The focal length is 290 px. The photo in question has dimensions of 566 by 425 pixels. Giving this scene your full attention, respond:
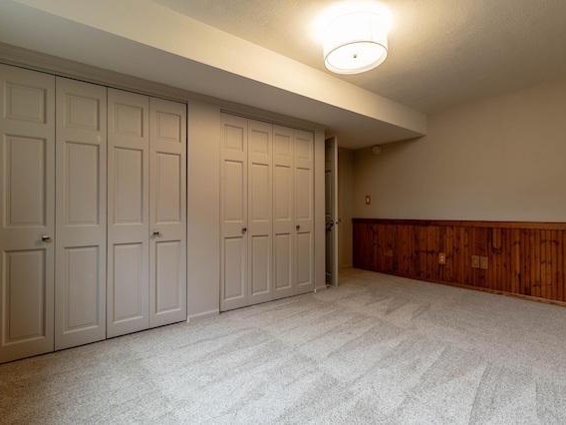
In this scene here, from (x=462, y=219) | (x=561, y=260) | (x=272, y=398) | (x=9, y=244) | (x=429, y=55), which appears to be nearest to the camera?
(x=272, y=398)

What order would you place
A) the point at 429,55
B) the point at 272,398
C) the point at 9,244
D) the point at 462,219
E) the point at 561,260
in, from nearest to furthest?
the point at 272,398
the point at 9,244
the point at 429,55
the point at 561,260
the point at 462,219

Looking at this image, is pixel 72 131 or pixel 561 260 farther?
pixel 561 260

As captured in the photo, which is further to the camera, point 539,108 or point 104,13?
point 539,108

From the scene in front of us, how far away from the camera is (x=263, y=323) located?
8.59ft

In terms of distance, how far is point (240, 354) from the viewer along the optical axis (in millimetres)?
2051

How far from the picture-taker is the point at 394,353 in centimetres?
201

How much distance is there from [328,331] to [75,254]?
205 cm

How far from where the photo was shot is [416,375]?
5.68 ft

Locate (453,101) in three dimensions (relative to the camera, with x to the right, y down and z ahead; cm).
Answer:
(218, -141, 364)

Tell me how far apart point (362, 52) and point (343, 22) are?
285 millimetres

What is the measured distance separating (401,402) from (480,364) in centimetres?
75

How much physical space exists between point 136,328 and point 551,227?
14.0ft

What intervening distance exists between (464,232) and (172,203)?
3.61 metres

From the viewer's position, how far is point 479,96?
349 centimetres

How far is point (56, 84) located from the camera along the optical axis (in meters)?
2.17

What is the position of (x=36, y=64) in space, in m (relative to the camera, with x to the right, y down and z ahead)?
(-1.71, -1.03, 2.09)

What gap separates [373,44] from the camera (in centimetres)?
200

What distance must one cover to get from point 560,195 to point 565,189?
0.07 metres

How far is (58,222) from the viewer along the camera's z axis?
2.17 m

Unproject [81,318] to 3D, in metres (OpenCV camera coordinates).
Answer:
(-1.52, 0.80, 2.25)

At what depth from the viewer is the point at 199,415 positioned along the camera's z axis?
1439 mm
